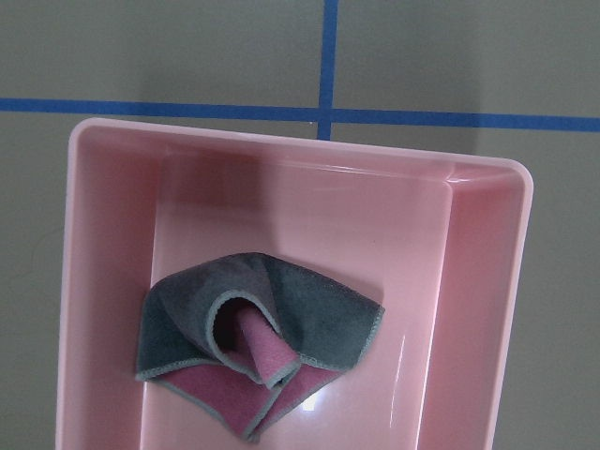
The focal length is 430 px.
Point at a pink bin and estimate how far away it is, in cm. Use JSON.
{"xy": [415, 229], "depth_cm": 32.6}
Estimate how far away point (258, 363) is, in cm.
28.9
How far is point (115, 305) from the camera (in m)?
0.29
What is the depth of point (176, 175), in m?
0.33
